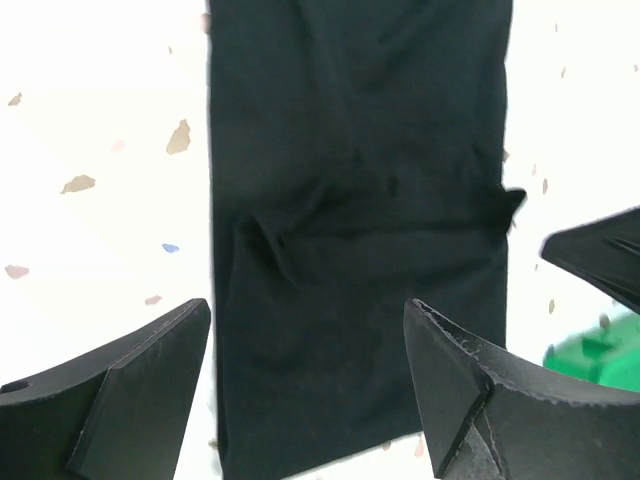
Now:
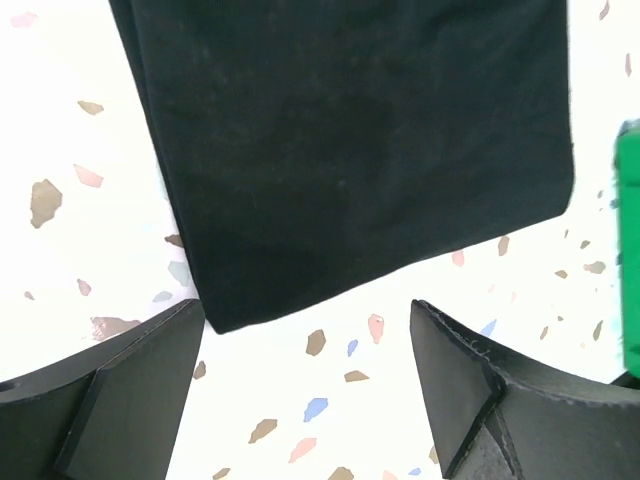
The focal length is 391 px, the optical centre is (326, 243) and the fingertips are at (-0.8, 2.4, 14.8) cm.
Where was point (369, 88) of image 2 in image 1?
[368, 320]
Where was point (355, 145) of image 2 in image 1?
[353, 359]
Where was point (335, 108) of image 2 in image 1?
[343, 332]
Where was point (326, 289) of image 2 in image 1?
[314, 466]
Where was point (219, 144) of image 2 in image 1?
[262, 355]
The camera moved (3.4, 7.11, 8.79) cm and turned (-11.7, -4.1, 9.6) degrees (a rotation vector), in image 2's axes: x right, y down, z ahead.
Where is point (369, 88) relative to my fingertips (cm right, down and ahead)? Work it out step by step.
Same point in image 1: (368, 320)
Lens distortion: small
With the camera's turn undone = (368, 320) rotated by (11.7, 4.1, -9.6) degrees = (401, 230)
Shift in y = 230 - 88 = 142 px
Pixels from centre = 230 - 243 = -13 px
Depth = (focal length * move down - pixels from centre * move ahead) / shift = (391 * 7.11 - (-13) * 8.79) / 142 = (2780.01 - (-114.27)) / 142 = 2894.28 / 142 = 20.4 cm
Right of the camera = (x - centre x) * depth / focal length = (369 - 326) * 20.4 / 391 = 2.2 cm
Down from the camera = (y - centre y) * depth / focal length = (88 - 243) * 20.4 / 391 = -8.1 cm
Offset = (right, down, depth) - fingertips = (2.2, -8.1, 20.4) - (-0.8, 2.4, 14.8) = (3.0, -10.5, 5.6) cm
Is that point where the fingertips would close? no
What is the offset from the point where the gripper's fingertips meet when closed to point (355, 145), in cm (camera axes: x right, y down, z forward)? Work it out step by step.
Same point in image 1: (353, 359)
Lens distortion: small
With the camera's turn undone = (353, 359) rotated by (11.7, 4.1, -9.6) degrees = (392, 269)
Shift in y = 269 - 145 = 124 px
Pixels from centre = 269 - 243 = 26 px
Depth = (focal length * move down - pixels from centre * move ahead) / shift = (391 * 7.11 - 26 * 8.79) / 124 = (2780.01 - 228.54) / 124 = 2551.47 / 124 = 20.6 cm
Right of the camera = (x - centre x) * depth / focal length = (355 - 326) * 20.6 / 391 = 1.5 cm
Down from the camera = (y - centre y) * depth / focal length = (145 - 243) * 20.6 / 391 = -5.2 cm
Offset = (right, down, depth) - fingertips = (1.5, -5.2, 20.6) - (-0.8, 2.4, 14.8) = (2.3, -7.6, 5.8) cm
Is that point where the fingertips would close? no
